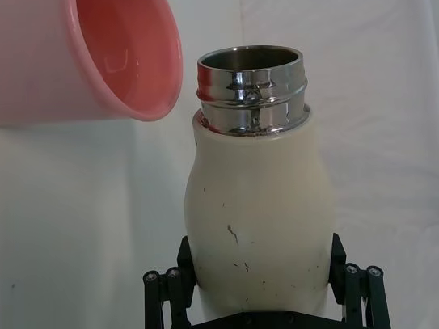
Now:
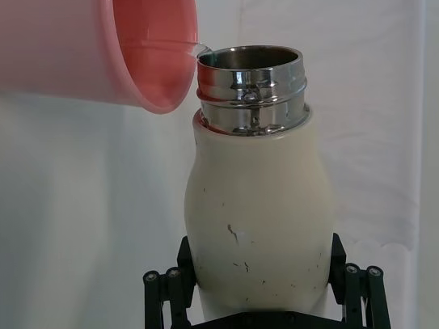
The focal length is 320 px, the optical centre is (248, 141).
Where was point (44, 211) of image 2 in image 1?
[69, 231]
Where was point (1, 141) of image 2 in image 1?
[20, 171]
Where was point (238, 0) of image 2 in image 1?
[238, 8]
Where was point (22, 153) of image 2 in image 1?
[41, 180]
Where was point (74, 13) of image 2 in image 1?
[49, 39]
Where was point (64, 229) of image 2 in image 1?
[91, 246]
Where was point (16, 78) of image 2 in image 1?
[19, 109]
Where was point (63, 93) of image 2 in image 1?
[60, 116]
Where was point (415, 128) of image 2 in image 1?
[438, 103]
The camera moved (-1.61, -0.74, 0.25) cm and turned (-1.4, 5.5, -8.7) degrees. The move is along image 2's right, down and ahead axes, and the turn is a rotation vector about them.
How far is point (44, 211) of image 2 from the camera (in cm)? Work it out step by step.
In image 1: (69, 231)
Lens distortion: small
Without the rotation = (69, 231) rotated by (1.4, -5.5, 8.7) degrees = (16, 196)
Disparity in x = 16 - 44 = -28 px
Pixels from centre = 16 - 248 = -232 px
Depth = (focal length * move right - pixels from centre * move ahead) / disparity = (320 * (-1.61) - (-232) * 0.25) / (-28) = (-515.2 - (-58)) / (-28) = -457.2 / (-28) = 16.3 cm
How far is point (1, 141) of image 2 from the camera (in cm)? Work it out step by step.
In image 1: (20, 171)
Lens distortion: small
Without the rotation = (20, 171) rotated by (1.4, -5.5, 8.7) degrees = (-31, 125)
Disparity in x = -31 - 1 = -32 px
Pixels from centre = -31 - 248 = -279 px
Depth = (focal length * move right - pixels from centre * move ahead) / disparity = (320 * (-1.61) - (-279) * 0.25) / (-32) = (-515.2 - (-69.75)) / (-32) = -445.45 / (-32) = 13.9 cm
